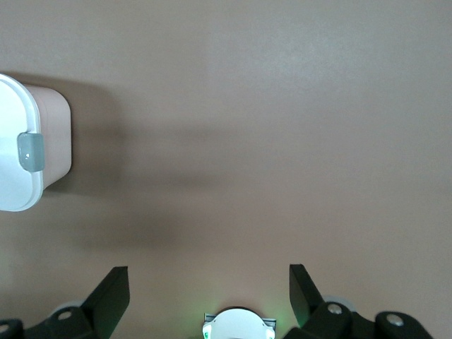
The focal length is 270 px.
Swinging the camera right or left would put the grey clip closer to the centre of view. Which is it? left
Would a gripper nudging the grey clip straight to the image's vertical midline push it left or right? right
